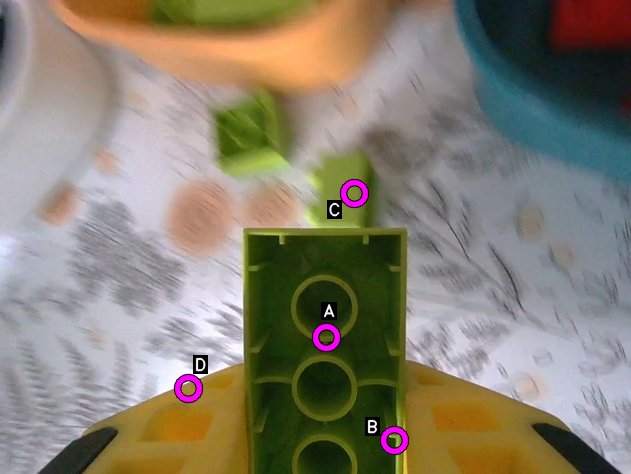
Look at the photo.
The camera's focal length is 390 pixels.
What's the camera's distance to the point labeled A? Around 77 millimeters
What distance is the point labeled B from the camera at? Around 76 millimeters
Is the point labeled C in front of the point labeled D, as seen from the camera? No
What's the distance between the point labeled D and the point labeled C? Around 99 millimeters
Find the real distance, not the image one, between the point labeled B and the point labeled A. Around 24 millimeters
